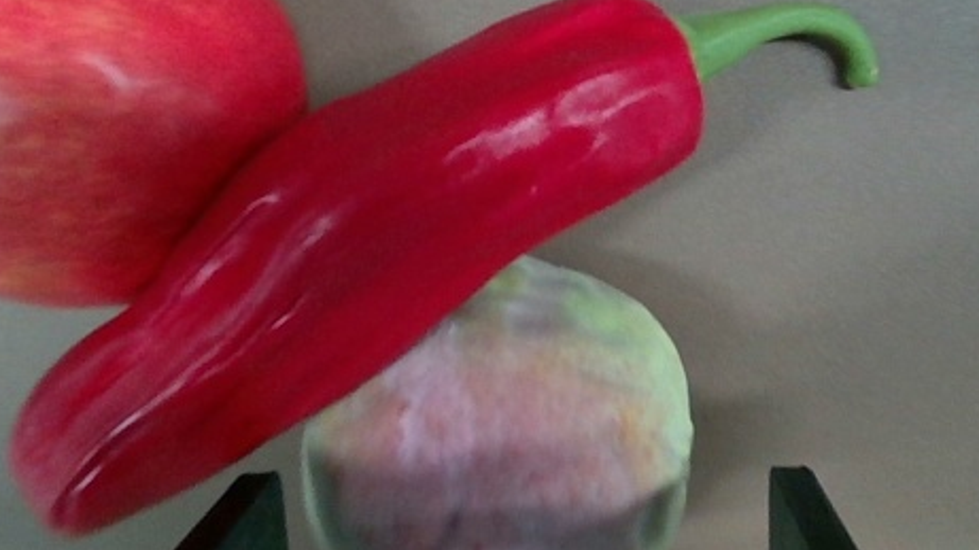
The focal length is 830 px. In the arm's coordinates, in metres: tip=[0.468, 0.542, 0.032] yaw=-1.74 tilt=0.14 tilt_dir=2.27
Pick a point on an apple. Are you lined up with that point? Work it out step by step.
Apple: at (98, 62)
Spot straight below the gripper: (528, 487)
Gap right in the picture ≈ -0.057 m
Gap up in the picture ≈ 0.087 m
Picture right, in the arm's axes = (cos(yaw), sin(yaw)) = (cos(-1.74), sin(-1.74)) = (-0.168, -0.986)
Picture up, in the arm's axes = (-sin(yaw), cos(yaw)) = (0.986, -0.168)
Move = gap right × picture right + gap up × picture up = -0.057 × (-0.168, -0.986) + 0.087 × (0.986, -0.168) = (0.095, 0.042) m
Target = tip + move = (0.468, 0.542) + (0.095, 0.042) = (0.563, 0.584) m
Distance to move = √(0.095² + 0.042²) = 0.104 m
Lined up (within 0.02 m)? 0.104 ≥ 0.02, so no
